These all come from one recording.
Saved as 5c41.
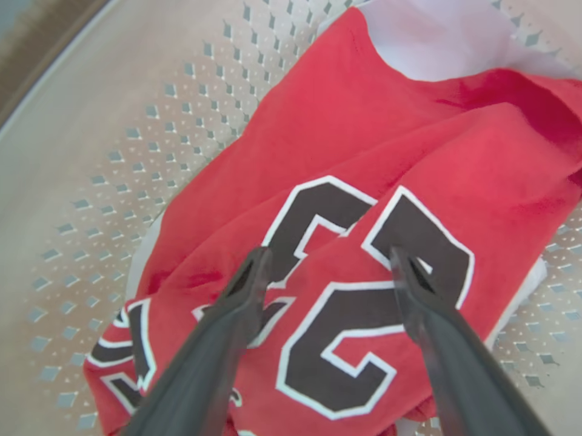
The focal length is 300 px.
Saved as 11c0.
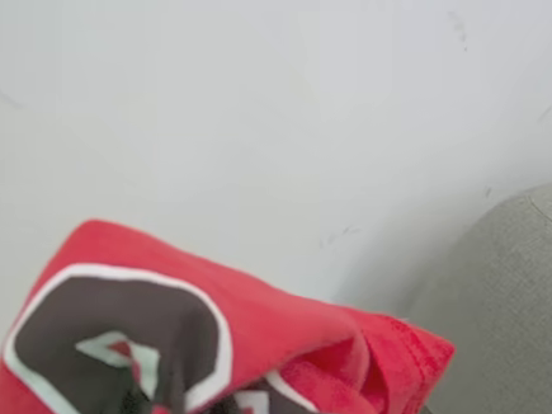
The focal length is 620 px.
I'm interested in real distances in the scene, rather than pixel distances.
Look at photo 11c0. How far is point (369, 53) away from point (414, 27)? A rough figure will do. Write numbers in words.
Five centimetres.

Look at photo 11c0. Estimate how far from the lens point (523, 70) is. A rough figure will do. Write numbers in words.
Seventy-four centimetres.

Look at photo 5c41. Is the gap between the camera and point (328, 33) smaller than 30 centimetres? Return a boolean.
True

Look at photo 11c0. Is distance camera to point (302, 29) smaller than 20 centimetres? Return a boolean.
False

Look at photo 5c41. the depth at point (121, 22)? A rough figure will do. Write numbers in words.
Eleven centimetres.

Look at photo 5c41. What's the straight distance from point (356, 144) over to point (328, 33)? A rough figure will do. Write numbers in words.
Six centimetres.

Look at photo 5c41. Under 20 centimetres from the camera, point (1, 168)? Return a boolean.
True

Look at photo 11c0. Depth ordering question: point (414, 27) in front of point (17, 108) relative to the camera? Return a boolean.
False

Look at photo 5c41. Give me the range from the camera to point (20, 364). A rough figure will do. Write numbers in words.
Thirteen centimetres.

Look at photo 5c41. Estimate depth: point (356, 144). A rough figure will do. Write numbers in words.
Seventeen centimetres.

